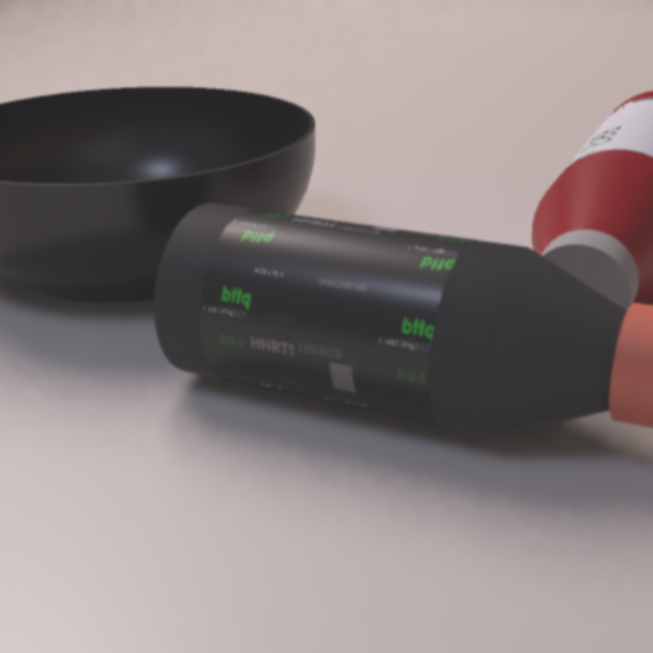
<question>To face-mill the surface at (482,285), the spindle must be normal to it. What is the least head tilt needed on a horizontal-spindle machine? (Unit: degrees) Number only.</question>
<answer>56</answer>
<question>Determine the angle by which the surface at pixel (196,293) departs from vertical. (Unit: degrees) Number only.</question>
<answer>23</answer>
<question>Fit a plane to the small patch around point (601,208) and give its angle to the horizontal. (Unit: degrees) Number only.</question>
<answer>22</answer>
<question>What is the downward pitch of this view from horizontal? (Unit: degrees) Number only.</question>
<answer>24</answer>
